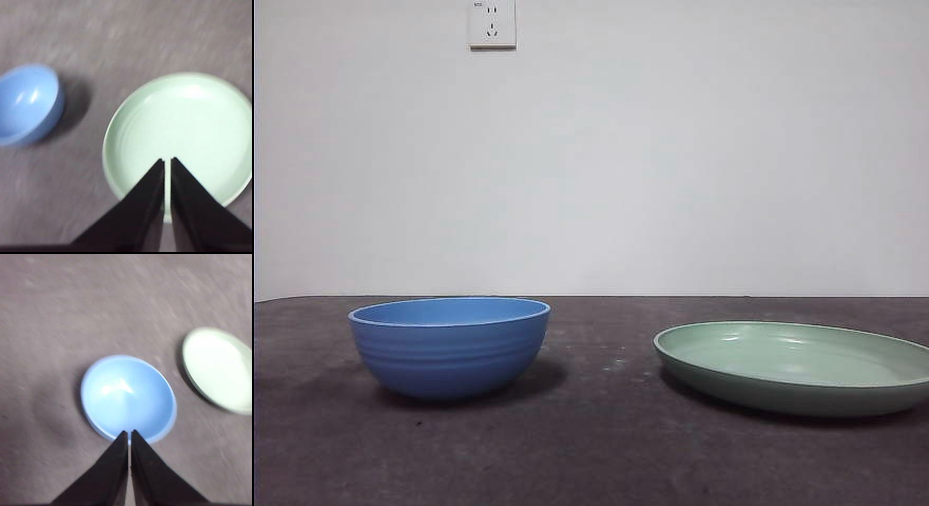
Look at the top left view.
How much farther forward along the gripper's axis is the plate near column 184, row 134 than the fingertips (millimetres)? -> That'd be 241 millimetres.
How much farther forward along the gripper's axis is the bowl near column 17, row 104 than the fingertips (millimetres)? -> That'd be 343 millimetres.
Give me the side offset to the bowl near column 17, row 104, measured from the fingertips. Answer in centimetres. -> 25.0 centimetres left or so.
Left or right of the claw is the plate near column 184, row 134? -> Right, as far as I can tell.
